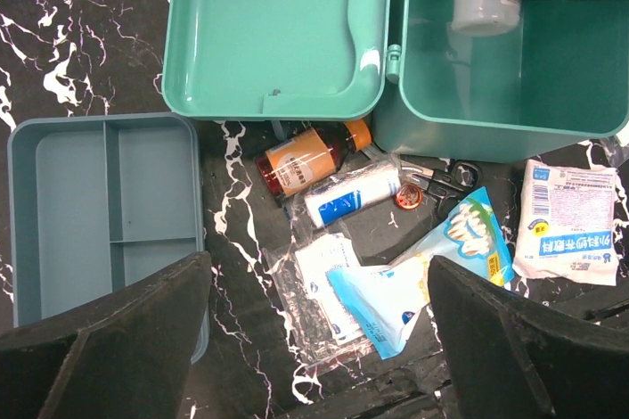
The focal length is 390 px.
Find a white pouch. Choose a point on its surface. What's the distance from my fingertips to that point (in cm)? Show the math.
Where the fingertips would meet: pixel (317, 263), depth ≈ 14.9 cm
White pouch: pixel (565, 242), depth ≈ 35.5 cm
Forward = object depth − fingertip depth = 35.5 − 14.9 = 20.6 cm
Right of the fingertips ≈ 22.7 cm
Down from the fingertips ≈ 0.6 cm
Distance = √(forward² + right² + down²) = √(20.6² + 22.7² + 0.6²) = 30.7 cm
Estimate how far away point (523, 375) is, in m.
0.080
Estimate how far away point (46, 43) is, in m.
0.351
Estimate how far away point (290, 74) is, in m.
0.279
